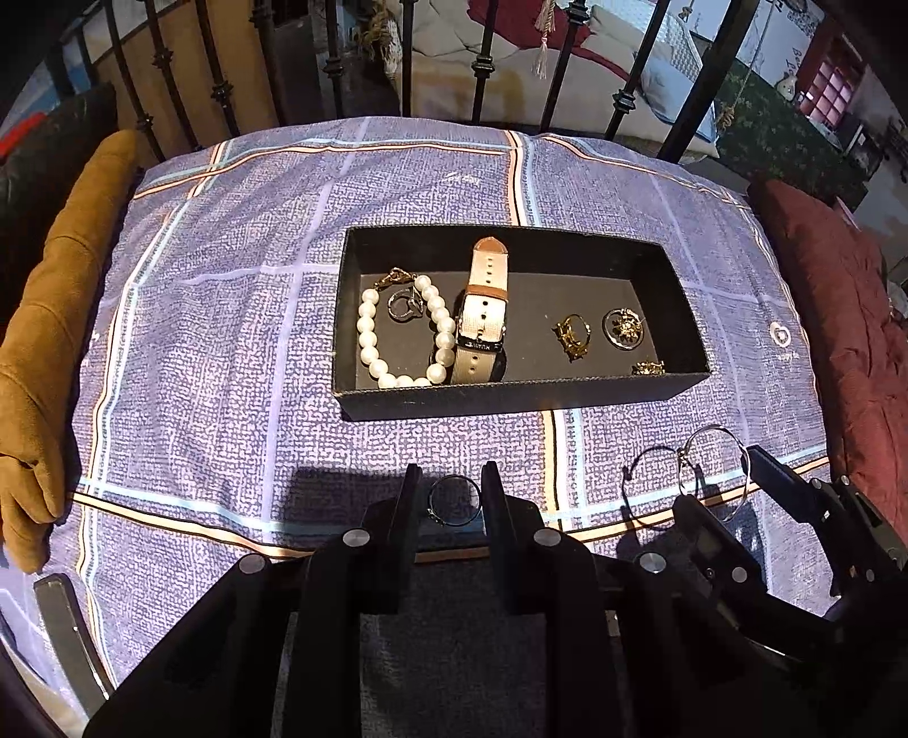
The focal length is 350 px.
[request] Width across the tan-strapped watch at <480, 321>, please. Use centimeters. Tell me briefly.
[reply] The tan-strapped watch at <480, 321> has a width of 1.8 cm.
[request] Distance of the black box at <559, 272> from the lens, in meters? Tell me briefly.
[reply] The depth of the black box at <559, 272> is 0.219 m.
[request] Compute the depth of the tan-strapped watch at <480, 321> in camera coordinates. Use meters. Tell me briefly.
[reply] The camera is separated from the tan-strapped watch at <480, 321> by 0.138 m.
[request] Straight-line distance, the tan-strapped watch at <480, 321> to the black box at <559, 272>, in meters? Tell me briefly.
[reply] From the tan-strapped watch at <480, 321> to the black box at <559, 272> it is 0.113 m.
